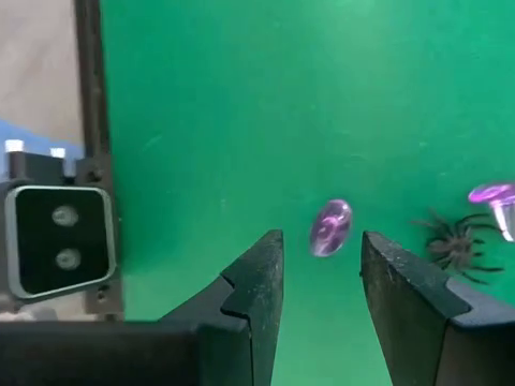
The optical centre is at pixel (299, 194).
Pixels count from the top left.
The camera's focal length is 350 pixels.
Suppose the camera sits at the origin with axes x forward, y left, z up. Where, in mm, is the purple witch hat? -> (137, -13, -14)
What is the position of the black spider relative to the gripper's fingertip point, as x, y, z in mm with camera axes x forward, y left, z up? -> (19, -47, -1)
